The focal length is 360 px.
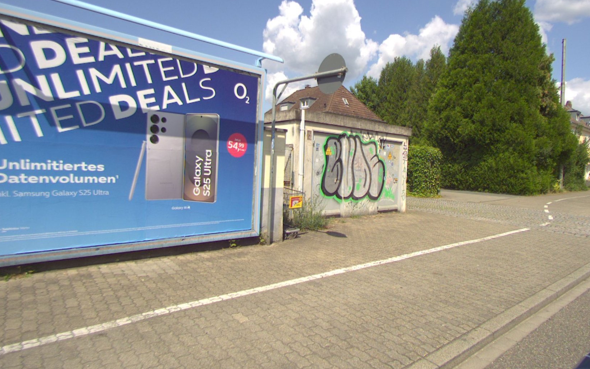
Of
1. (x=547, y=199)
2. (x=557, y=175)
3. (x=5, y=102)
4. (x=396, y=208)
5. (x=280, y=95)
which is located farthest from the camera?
(x=557, y=175)

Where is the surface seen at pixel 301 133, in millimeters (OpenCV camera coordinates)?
(173, -1190, 8607)

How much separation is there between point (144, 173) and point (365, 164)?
6.56 meters

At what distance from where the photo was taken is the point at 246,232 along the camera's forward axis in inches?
246

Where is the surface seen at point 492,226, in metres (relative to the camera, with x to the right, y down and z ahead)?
(5.37, 1.09, 9.52)

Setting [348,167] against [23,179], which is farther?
[348,167]

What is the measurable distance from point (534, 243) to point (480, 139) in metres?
16.9

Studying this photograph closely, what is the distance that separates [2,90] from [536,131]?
25.8 m

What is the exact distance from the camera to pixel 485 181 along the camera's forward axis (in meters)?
23.2

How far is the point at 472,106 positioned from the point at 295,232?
20.5 m

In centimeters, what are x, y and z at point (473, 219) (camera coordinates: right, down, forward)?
(539, 102, 1063)

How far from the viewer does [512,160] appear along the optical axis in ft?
71.1

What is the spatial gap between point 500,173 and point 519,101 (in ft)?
15.0

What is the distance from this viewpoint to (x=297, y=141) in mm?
8610

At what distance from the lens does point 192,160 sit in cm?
554

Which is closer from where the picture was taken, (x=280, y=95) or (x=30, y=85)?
(x=30, y=85)

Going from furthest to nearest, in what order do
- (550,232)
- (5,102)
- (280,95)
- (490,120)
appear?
(490,120), (550,232), (280,95), (5,102)

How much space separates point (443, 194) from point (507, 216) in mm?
8643

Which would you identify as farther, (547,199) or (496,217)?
(547,199)

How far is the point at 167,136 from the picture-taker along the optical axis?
532 cm

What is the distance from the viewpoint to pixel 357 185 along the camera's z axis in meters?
10.1

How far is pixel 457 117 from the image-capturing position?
24.3 metres

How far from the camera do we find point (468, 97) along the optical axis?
2333cm
